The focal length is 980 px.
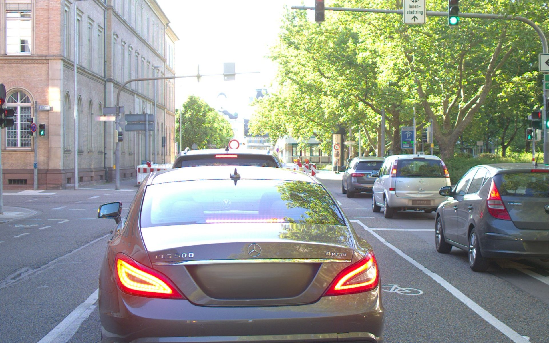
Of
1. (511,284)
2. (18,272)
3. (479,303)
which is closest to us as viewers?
(479,303)

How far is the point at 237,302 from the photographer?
5706mm

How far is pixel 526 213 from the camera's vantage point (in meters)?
12.4

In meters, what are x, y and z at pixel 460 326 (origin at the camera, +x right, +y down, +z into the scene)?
(1.72, 1.44, 8.96)

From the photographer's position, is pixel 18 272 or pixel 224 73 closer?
pixel 18 272

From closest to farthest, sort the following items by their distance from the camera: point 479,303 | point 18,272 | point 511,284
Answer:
point 479,303 < point 511,284 < point 18,272

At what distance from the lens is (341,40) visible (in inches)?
2606

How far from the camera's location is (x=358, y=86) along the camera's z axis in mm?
67358

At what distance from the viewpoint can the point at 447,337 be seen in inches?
328

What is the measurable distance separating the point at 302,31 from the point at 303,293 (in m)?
65.2

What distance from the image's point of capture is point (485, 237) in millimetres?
13121

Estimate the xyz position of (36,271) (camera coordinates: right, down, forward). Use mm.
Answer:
(-3256, 1413, 13507)

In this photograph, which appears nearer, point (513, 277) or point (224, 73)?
point (513, 277)

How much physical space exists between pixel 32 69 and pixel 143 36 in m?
23.0

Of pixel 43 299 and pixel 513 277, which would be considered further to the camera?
pixel 513 277

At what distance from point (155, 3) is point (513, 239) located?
63.6 meters

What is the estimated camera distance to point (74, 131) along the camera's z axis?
4655cm

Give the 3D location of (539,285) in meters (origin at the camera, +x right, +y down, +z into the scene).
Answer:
(3.23, 1.41, 11.88)

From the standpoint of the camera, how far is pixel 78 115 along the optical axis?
46.8 m

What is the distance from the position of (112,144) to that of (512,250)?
45479mm

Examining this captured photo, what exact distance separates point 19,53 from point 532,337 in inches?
1538

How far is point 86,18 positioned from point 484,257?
3866 cm

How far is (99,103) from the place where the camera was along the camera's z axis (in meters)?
52.6
